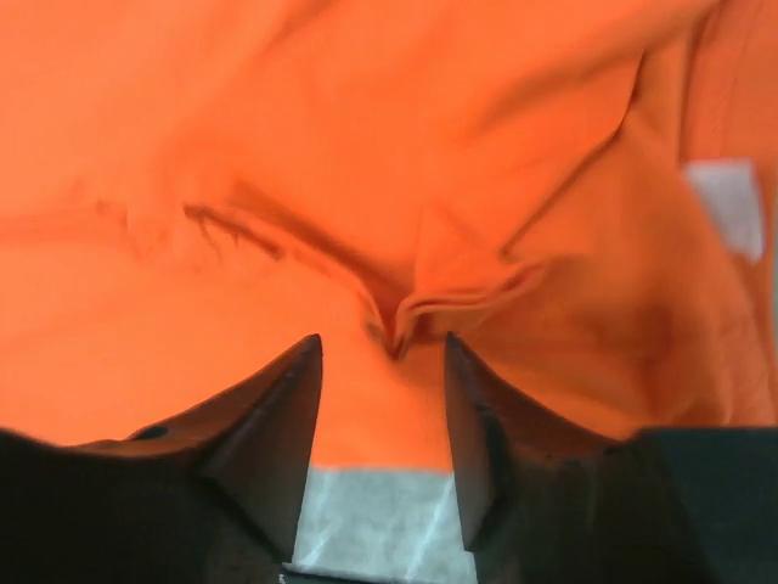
Question: Give the lateral move that would center the gripper on the small pinched pleat at 407,319. Use a full sentence.
Answer: The lateral shift required before the jaws line up with the small pinched pleat at 407,319 is 0.009 meters to the right.

